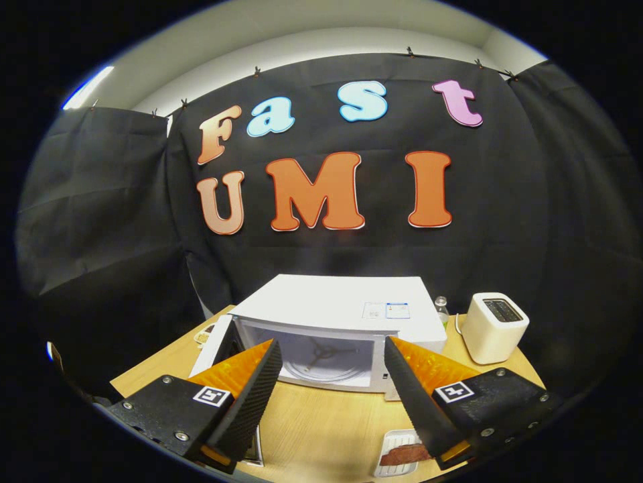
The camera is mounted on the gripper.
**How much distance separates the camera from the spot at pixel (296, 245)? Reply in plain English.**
The spot at pixel (296, 245) has a depth from the camera of 829 mm.

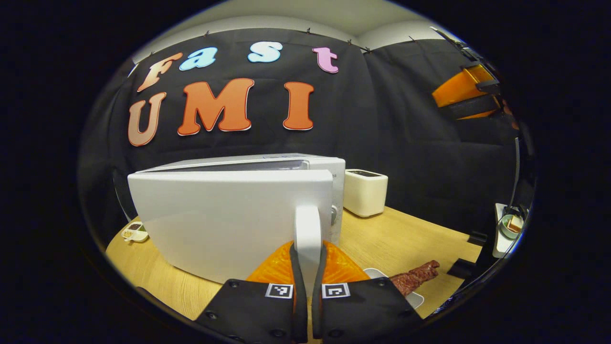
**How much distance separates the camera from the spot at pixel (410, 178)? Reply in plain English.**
The spot at pixel (410, 178) has a depth from the camera of 765 mm.

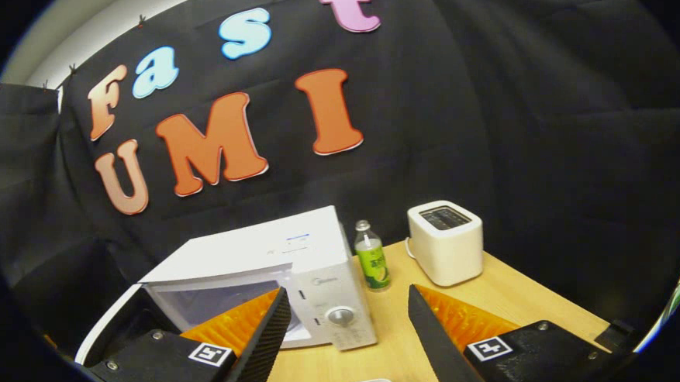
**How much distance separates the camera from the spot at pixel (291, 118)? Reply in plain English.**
The spot at pixel (291, 118) has a depth from the camera of 745 mm.

